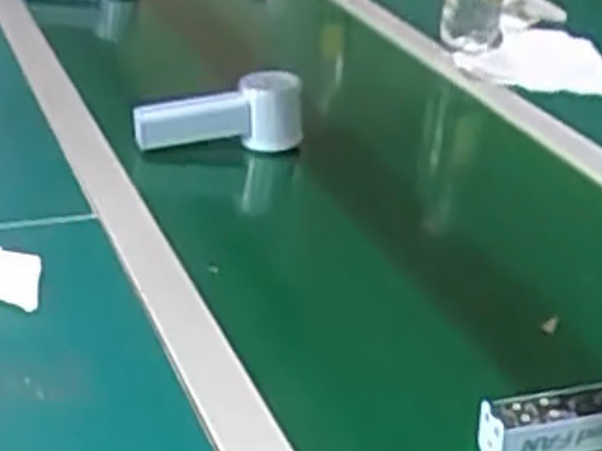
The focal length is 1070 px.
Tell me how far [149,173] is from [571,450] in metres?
0.534

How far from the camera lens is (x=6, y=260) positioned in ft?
2.436

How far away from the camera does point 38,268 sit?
742 millimetres

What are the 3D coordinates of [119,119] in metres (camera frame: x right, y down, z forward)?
(-0.169, -0.099, 0.993)

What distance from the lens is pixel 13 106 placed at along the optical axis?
3.496ft

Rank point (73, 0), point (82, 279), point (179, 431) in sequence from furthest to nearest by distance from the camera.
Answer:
point (73, 0) > point (82, 279) > point (179, 431)

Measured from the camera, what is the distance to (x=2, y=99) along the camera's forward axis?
1.082 meters

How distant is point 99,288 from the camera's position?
0.697 m

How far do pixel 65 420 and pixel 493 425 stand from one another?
23.9cm

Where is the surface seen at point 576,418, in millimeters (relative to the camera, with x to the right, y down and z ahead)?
(150, 107, 604)

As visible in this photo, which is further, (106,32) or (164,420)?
(106,32)

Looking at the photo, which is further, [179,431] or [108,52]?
[108,52]

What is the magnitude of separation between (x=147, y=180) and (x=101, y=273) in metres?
0.322

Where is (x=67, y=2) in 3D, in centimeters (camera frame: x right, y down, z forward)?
(-29.8, -28.5, 136.4)

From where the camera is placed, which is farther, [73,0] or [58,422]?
[73,0]

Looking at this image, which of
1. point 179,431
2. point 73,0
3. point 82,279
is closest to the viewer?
point 179,431

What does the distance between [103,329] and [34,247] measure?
146 millimetres

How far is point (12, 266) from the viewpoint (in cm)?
74.3

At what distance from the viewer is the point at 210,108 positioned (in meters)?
0.972

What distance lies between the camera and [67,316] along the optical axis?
66.9 cm

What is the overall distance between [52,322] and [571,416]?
31.6cm

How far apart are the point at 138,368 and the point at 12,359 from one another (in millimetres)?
87

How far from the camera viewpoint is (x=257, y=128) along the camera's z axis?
990 mm
